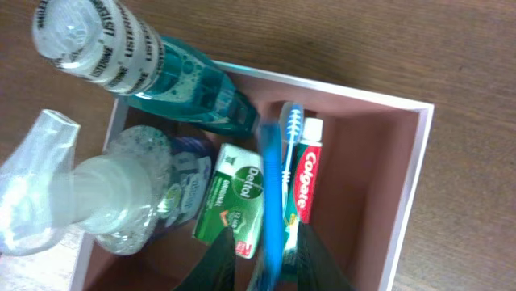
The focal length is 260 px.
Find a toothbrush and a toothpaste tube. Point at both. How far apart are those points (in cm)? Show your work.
Toothbrush: pixel (291, 117), depth: about 22.1 cm
Toothpaste tube: pixel (301, 187), depth: about 21.8 cm
Offset in the image plane: about 5.9 cm
Depth offset = 22.1 - 21.8 = 0.3 cm
Distance = sqrt(offset in the image plane^2 + depth offset^2) = sqrt(5.9^2 + 0.3^2) = 5.9 cm
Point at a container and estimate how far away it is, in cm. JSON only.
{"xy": [366, 141], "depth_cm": 23.2}
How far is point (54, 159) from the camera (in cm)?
9.7
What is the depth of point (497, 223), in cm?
21.3
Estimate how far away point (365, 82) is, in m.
0.238
